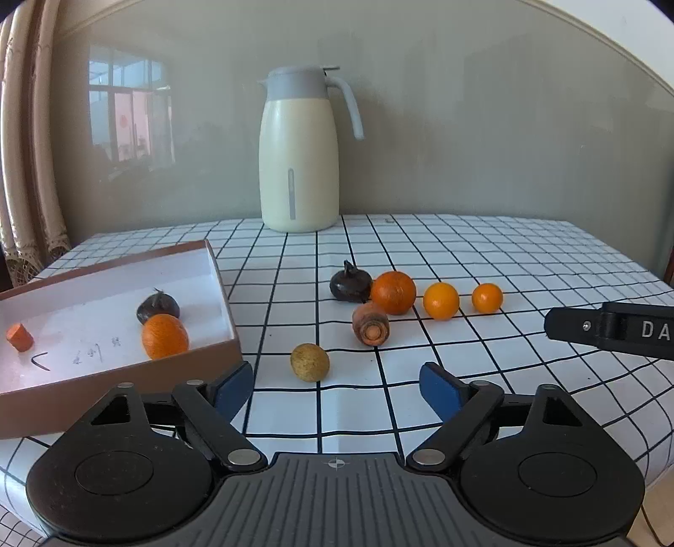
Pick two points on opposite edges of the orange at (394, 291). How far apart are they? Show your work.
Real span ≈ 4.1 cm
Endpoints: (378, 277), (411, 306)
Span in the image = √((411 − 378)² + (306 − 277)²) = 44 px
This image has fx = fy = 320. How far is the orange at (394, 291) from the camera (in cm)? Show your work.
Depth = focal length × real span / span in the image = 320 × 4.1 / 44 = 29.8 cm
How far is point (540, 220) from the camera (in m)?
0.61
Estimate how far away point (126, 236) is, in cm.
52.7
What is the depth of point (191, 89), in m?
0.47
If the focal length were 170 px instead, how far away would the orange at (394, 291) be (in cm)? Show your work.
Depth = focal length × real span / span in the image = 170 × 4.1 / 44 = 15.8 cm
